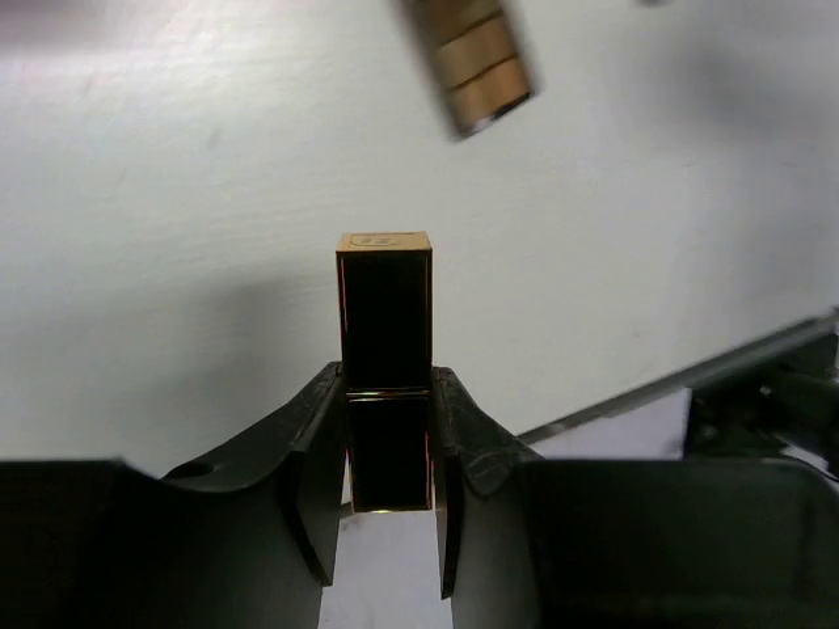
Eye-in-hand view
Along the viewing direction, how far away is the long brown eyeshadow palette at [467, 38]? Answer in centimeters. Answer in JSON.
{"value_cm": 25.7}
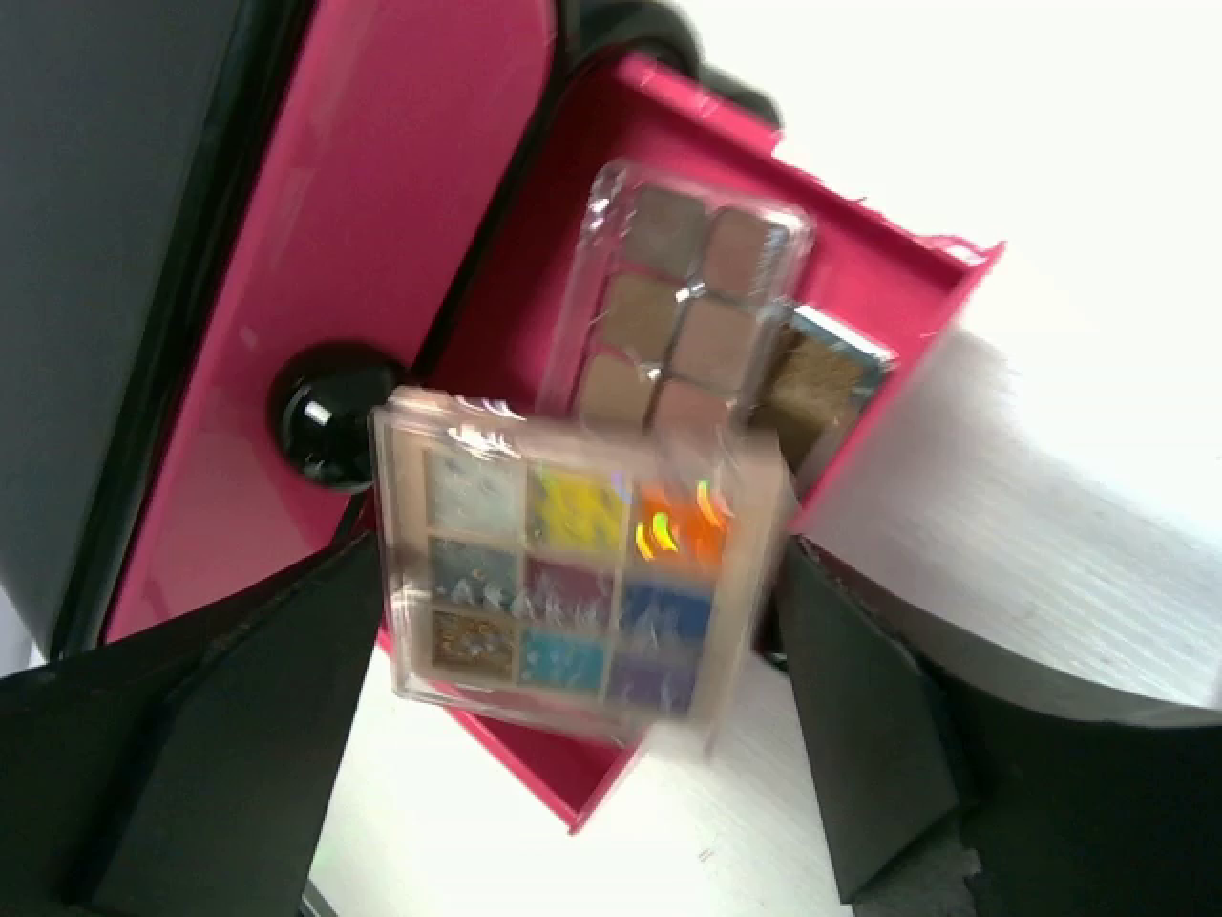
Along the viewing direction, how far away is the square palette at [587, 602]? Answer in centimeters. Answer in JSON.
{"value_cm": 14.1}
